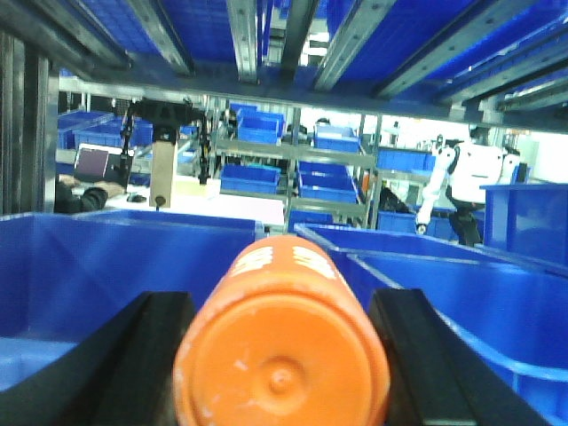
### Say how far the orange cylinder @ x=284, y=374 is from the spot at x=520, y=28. Tell me briefly.
Around 786 millimeters, point to point.

### what is distance of the orange cylinder @ x=284, y=374 to the camera
Tell me briefly.
86 millimeters.

### Can you estimate how far the spot at x=397, y=390 is from the spot at x=43, y=139? Tell me briefly.
Just about 927 millimeters.

